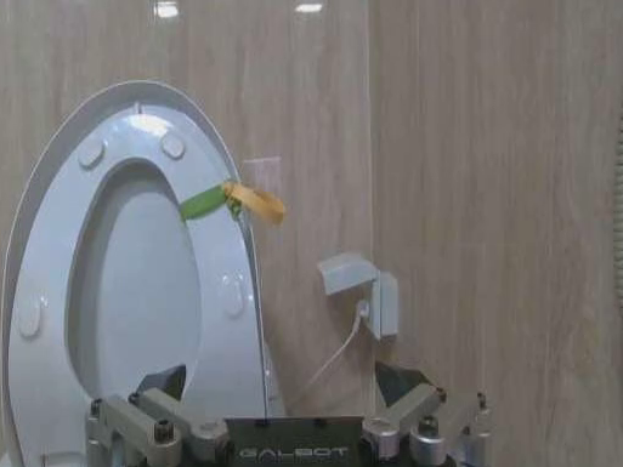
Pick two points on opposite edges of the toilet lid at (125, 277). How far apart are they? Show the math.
Real size ≈ 36.8 cm
Opposite edges: (4, 287), (256, 267)
Size in the image = √((256 − 4)² + (287 − 267)²) = 253 px
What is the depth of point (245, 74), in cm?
89.1
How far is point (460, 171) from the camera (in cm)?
56.3
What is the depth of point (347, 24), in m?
0.90
